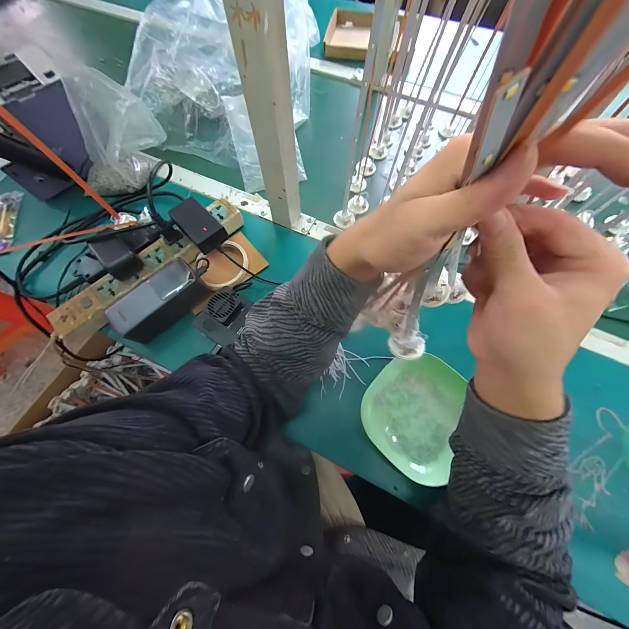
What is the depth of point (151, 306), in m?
0.375
